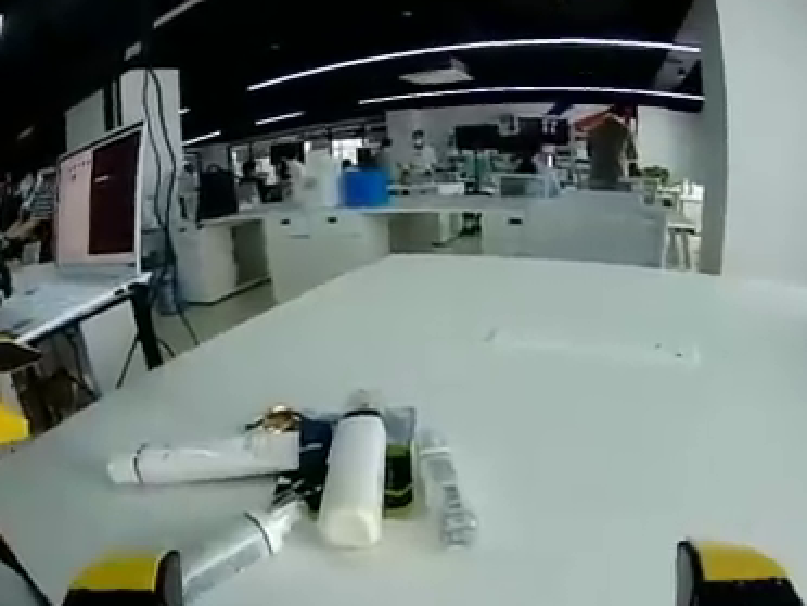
**If the left and right halves of the photo were swapped, would the white tube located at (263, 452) end up in the right half?**
yes

**Is the white tube more or less of a hazard to an arm working on the right side of the view than to one on the left?**
less

